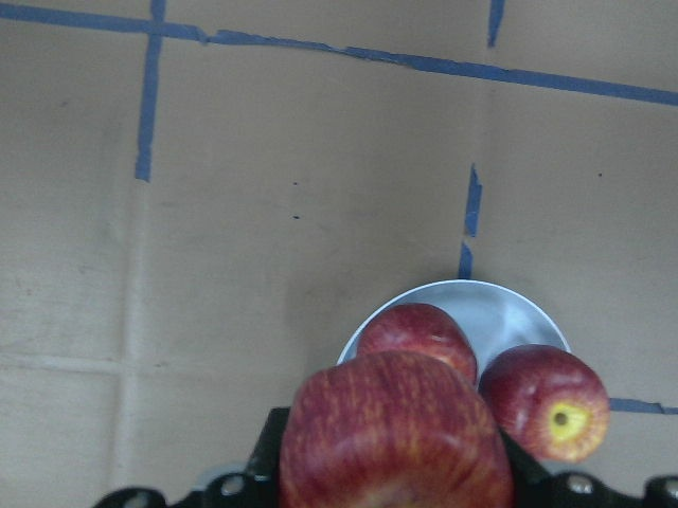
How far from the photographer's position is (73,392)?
0.34 m

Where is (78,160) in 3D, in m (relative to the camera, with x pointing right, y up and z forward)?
(-0.172, 0.063, 0.323)

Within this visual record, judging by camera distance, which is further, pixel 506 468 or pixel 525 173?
pixel 525 173

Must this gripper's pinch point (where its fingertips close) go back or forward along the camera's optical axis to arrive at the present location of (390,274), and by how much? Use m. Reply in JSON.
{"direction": "forward", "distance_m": 0.174}

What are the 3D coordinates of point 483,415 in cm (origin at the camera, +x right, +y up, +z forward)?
(3.4, -3.8, 11.7)

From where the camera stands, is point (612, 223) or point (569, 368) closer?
point (569, 368)

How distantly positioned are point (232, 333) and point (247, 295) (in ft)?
0.09

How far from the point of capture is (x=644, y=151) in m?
0.33

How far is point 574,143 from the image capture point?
33.0cm

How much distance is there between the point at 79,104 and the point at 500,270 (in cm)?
30.0

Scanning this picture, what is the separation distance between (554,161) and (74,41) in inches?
12.77

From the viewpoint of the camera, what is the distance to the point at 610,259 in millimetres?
339

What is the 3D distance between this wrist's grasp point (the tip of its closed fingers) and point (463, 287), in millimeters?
184

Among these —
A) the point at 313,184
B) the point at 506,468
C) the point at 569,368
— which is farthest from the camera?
the point at 313,184

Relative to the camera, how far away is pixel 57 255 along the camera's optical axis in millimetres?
329

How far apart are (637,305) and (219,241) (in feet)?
0.96

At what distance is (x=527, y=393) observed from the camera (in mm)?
289

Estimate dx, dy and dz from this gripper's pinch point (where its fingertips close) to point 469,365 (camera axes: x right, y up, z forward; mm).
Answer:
(64, -7, 129)

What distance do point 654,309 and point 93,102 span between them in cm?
40.6

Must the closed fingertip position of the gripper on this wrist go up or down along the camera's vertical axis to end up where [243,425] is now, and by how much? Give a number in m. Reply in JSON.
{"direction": "down", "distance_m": 0.061}

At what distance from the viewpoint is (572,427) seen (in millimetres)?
284

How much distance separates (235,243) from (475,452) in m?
0.25

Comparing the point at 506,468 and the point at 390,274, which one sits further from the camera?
the point at 390,274

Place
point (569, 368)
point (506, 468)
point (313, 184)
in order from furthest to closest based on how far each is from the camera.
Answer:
point (313, 184) > point (569, 368) > point (506, 468)

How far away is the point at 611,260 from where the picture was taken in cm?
33.9

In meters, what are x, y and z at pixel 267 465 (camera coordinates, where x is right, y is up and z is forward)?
(-0.018, -0.051, 0.120)

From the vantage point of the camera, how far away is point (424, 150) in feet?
1.07
